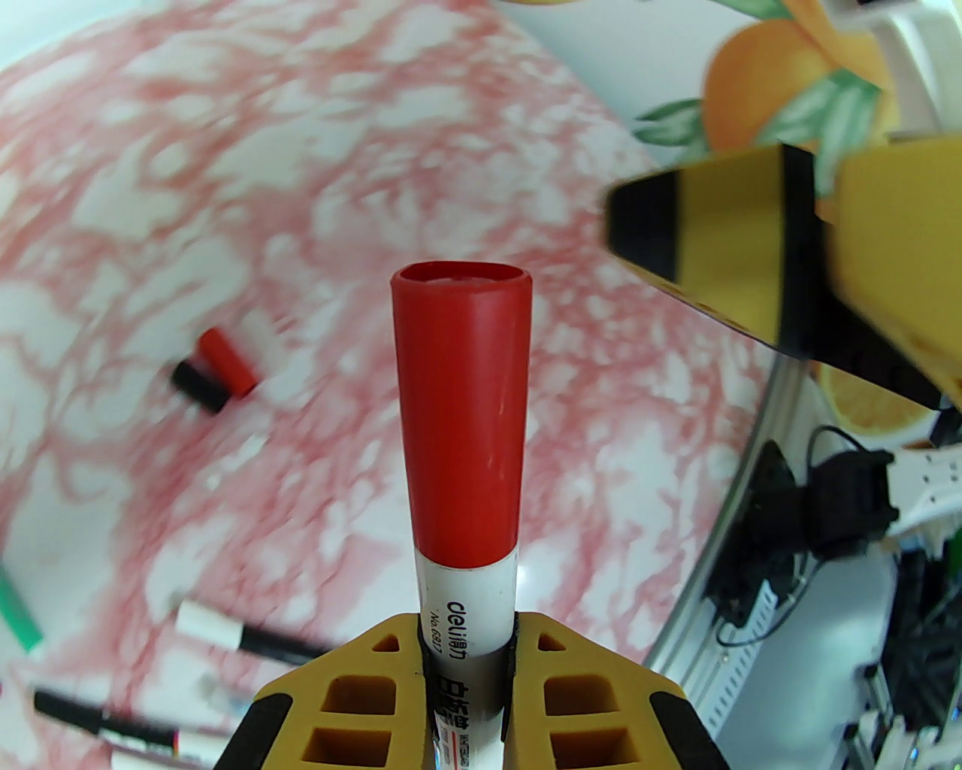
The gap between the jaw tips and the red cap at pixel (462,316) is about 6.6 cm.
